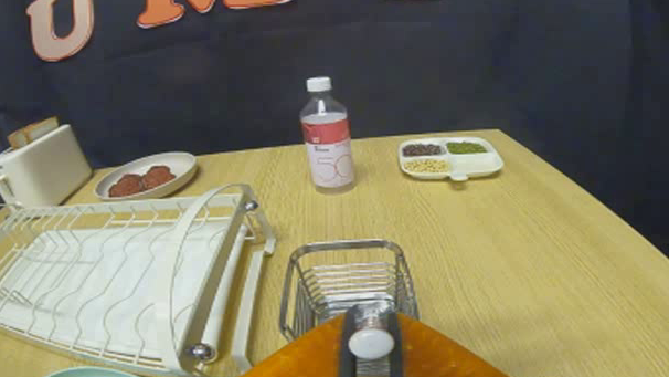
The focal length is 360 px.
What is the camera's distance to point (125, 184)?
0.590 m

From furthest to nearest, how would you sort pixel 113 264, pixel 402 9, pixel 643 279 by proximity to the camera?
pixel 402 9, pixel 113 264, pixel 643 279

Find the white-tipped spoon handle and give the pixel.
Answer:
(371, 338)

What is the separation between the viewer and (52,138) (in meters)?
0.552

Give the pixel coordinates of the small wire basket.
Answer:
(348, 288)

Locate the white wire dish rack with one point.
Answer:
(109, 274)

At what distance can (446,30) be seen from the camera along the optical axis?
0.610 meters

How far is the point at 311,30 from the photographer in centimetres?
62.7

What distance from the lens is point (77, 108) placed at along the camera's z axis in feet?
2.356

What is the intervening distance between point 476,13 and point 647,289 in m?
0.611

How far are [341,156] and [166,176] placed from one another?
0.335 meters

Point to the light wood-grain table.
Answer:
[550,280]

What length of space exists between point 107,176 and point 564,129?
3.110 feet

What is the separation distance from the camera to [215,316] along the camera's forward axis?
302 mm

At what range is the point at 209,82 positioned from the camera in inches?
26.88

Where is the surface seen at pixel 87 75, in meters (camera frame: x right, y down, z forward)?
(-0.592, -0.307, 0.675)

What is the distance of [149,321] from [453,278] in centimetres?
31.3

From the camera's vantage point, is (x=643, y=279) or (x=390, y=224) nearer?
(x=643, y=279)

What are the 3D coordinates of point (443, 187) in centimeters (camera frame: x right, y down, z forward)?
(15.3, -0.2, 49.6)

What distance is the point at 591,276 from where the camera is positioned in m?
0.298

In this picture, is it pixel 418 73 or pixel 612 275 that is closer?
pixel 612 275
